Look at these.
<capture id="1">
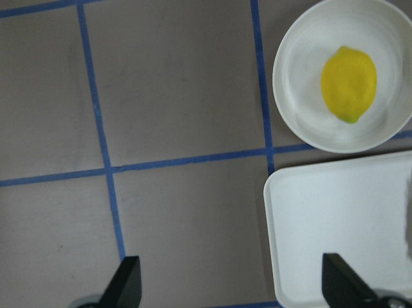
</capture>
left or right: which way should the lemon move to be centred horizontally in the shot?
left
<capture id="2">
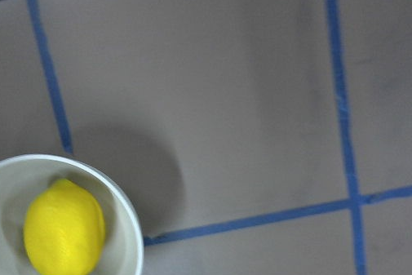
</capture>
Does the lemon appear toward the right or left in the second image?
left
